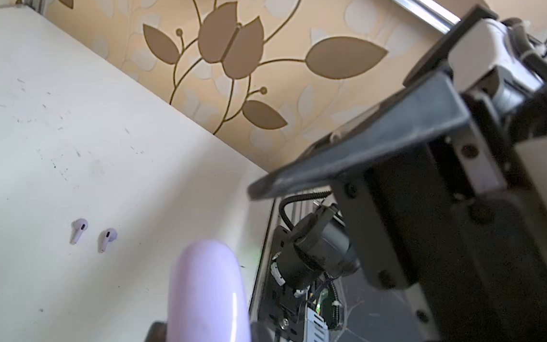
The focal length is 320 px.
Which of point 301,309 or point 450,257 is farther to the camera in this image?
point 301,309

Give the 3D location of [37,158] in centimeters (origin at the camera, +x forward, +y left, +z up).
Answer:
(40.4, 33.8, 1.7)

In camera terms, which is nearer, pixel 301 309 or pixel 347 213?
pixel 347 213

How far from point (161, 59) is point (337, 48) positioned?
39.7 cm

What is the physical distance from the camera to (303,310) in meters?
0.52

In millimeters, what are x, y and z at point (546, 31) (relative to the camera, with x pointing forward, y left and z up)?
(638, -447, 224)

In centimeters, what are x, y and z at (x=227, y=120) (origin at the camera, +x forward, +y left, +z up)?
(78.3, 11.8, 11.7)

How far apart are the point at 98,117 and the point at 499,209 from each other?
1.885ft

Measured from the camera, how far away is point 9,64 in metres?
0.49

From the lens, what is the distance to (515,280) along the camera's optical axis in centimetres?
13.0

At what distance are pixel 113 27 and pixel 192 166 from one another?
1.332ft

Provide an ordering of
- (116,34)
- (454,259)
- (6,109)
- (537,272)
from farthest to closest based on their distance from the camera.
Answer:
(116,34)
(6,109)
(454,259)
(537,272)

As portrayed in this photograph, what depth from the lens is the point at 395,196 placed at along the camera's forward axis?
162 mm

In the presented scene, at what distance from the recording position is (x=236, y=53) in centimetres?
70.8

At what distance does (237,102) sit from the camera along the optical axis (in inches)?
29.87

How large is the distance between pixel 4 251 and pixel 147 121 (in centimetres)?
35.9

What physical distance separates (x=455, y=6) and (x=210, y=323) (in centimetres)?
71.3

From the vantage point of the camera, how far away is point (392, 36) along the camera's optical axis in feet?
2.18

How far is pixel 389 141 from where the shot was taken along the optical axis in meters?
0.12

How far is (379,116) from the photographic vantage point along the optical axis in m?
0.12

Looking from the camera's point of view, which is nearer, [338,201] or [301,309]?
[338,201]

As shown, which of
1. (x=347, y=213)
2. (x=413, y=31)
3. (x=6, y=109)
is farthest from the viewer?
(x=413, y=31)

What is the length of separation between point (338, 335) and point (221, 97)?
1.671ft
